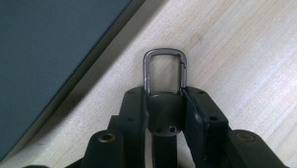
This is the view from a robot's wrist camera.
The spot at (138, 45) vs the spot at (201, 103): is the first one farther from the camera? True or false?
True.
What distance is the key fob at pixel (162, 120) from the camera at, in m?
0.088
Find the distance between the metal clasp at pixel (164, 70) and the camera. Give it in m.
0.106
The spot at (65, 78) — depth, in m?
0.106
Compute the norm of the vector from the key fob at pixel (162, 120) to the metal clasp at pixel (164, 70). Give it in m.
0.028
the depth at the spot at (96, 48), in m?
0.100
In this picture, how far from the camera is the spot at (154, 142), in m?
0.089
